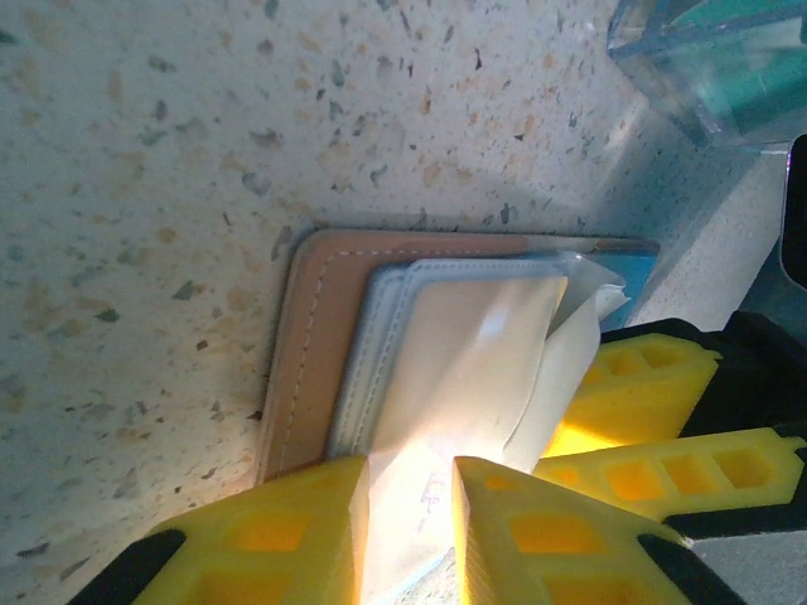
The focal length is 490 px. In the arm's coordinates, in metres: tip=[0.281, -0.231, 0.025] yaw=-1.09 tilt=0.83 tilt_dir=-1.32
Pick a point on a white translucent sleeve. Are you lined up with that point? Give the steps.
White translucent sleeve: pixel (467, 366)
Where the gripper would land if it went straight down: (383, 459)
Gap right in the picture: about 0.023 m
Gap up in the picture: about 0.010 m
Picture right, in the arm's axes = (cos(yaw), sin(yaw)) = (cos(-1.09), sin(-1.09)) = (0.462, -0.887)
Picture up, in the arm's axes = (-sin(yaw), cos(yaw)) = (0.887, 0.462)
Move = gap right * picture right + gap up * picture up = 0.023 * (0.462, -0.887) + 0.010 * (0.887, 0.462) = (0.019, -0.016) m
New position = tip + move = (0.281, -0.231) + (0.019, -0.016) = (0.300, -0.247) m
Length of the move = sqrt(0.019^2 + (-0.016)^2) = 0.025 m
Lined up (within 0.02 m)? 0.025 >= 0.02, so no
